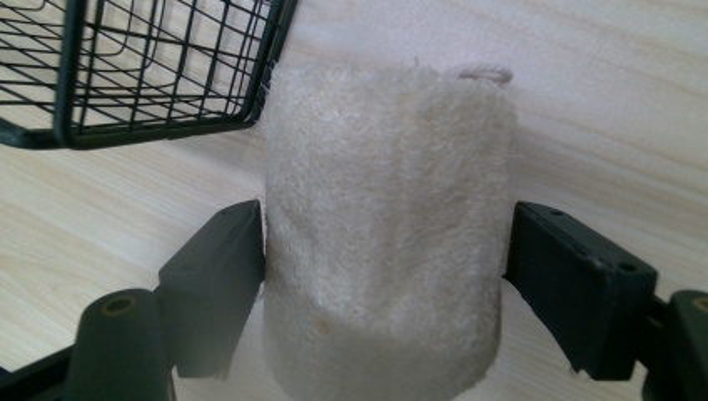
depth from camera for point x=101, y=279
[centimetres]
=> The z-distance from the camera to point x=101, y=279 is 17.6cm.
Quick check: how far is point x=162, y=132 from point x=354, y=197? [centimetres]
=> The actual distance between point x=162, y=132 and point x=354, y=197 is close to 5.5cm.
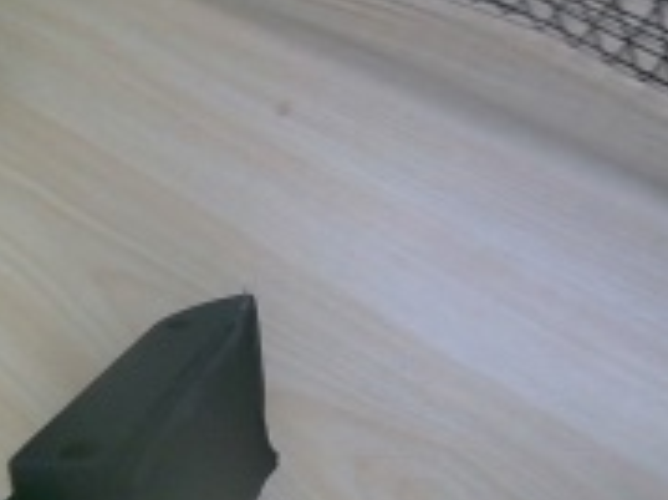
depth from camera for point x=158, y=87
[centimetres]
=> The z-distance from the camera to point x=158, y=87 is 31.3cm.
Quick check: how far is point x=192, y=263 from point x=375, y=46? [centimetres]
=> The actual distance between point x=192, y=263 and point x=375, y=46 is close to 9.1cm.
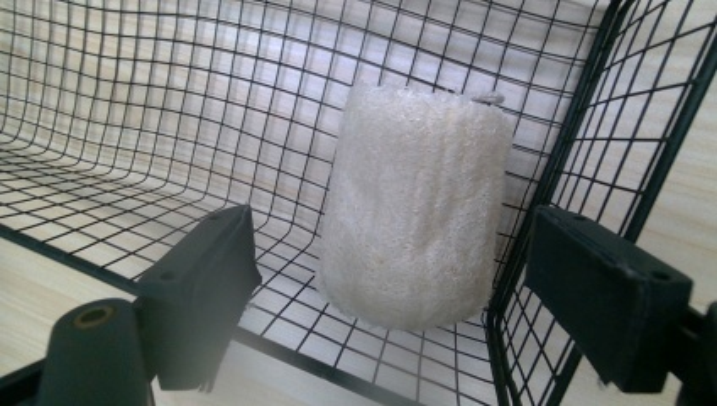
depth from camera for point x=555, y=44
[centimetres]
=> The z-distance from the camera to point x=555, y=44 is 15.0cm.
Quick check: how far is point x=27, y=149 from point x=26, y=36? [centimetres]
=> The actual distance between point x=27, y=149 and point x=26, y=36 is close to 6.9cm.
